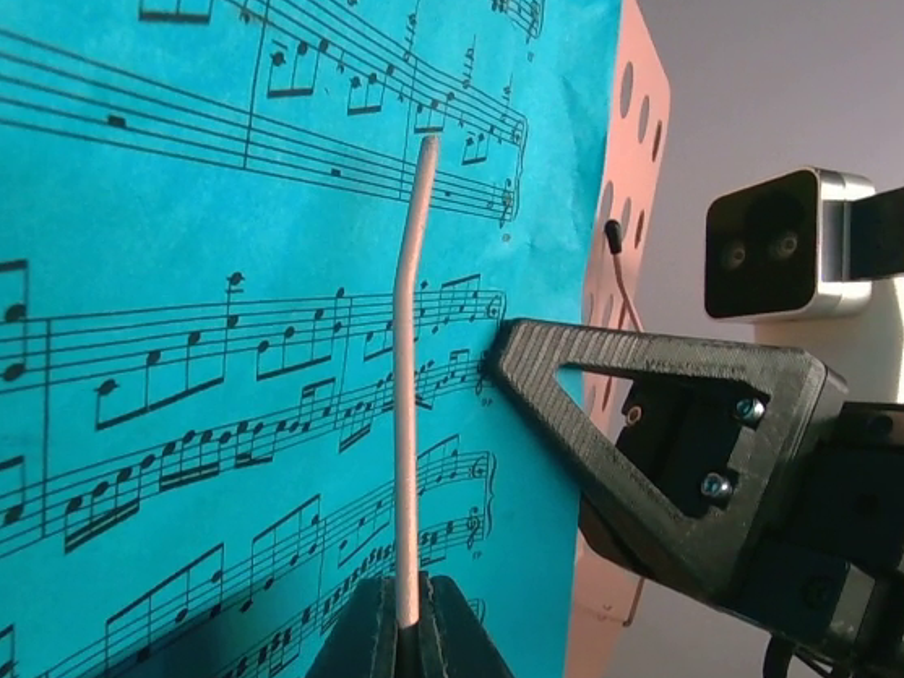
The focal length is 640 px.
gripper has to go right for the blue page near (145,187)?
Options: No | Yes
No

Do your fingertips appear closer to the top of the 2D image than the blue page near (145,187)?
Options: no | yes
no

